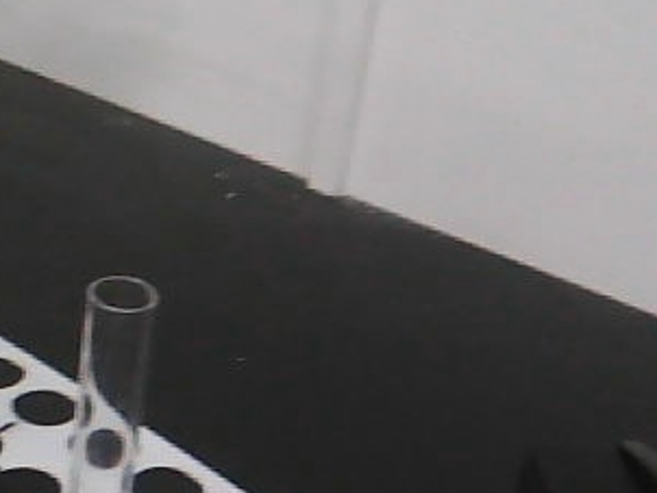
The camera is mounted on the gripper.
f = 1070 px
Q: Tell me how far into the scene point column 364, row 11 sits, measured from the camera. Reply in plain English.
A: Around 32.0 inches.
Q: Is point column 425, row 61 at less than 21 inches from the camera? Answer yes or no.
A: No.
Q: Check: point column 85, row 368 nearer than 20 inches to camera? Answer yes or no.
A: Yes.
Q: How far does point column 392, row 300 lie from the point of view of this shot? Reply in plain English.
A: Point column 392, row 300 sits about 27.9 inches away.
